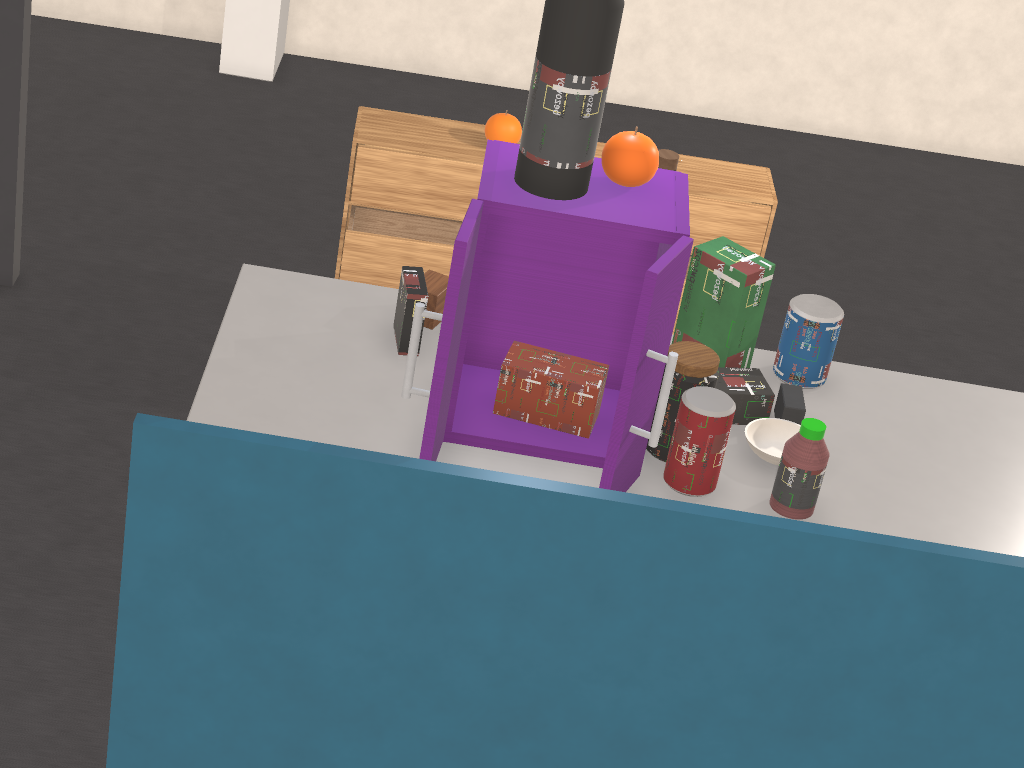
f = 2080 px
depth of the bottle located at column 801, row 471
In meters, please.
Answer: 2.48 metres
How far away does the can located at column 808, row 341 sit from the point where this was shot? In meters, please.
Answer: 2.76 metres
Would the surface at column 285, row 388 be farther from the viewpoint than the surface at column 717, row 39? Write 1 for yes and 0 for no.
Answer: 0
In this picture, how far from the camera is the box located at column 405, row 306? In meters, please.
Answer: 2.67 metres
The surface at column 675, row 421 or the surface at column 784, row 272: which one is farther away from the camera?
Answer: The surface at column 784, row 272
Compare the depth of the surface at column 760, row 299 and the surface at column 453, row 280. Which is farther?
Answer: The surface at column 760, row 299
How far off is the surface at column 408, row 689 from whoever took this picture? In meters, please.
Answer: 2.27 metres
